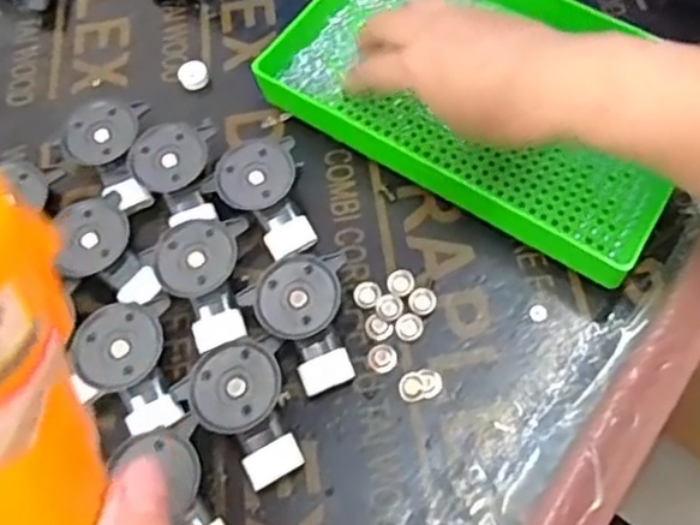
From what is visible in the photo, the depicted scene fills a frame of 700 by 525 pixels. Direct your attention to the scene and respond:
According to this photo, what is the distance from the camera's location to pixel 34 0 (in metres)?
0.521

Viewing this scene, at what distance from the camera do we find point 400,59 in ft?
1.281

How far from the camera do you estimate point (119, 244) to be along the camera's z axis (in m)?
0.428

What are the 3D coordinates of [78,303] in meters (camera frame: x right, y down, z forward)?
(-0.143, 0.019, 0.431)

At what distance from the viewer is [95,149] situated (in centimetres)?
45.0

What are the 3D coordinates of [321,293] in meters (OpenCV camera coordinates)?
(-0.014, 0.015, 0.401)

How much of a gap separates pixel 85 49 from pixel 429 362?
0.313 metres

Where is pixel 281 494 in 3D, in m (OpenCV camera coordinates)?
(-0.031, 0.109, 0.390)

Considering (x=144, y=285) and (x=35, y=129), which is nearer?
(x=144, y=285)

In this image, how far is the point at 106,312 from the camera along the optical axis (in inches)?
15.92

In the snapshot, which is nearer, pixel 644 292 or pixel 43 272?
pixel 43 272

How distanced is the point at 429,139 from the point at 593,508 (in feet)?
0.704

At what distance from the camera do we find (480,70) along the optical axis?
0.370 meters

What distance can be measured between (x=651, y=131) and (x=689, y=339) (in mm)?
116

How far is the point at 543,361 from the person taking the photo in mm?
398

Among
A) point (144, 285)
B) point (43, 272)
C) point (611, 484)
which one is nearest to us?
point (43, 272)

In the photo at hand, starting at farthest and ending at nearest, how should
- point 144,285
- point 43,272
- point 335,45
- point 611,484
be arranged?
point 335,45 → point 144,285 → point 611,484 → point 43,272

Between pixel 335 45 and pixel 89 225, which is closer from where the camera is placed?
pixel 89 225

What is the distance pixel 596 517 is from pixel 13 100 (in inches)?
16.67

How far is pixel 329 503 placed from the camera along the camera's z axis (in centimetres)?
38.6

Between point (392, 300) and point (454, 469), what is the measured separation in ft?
0.296

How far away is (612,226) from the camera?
41.0 cm
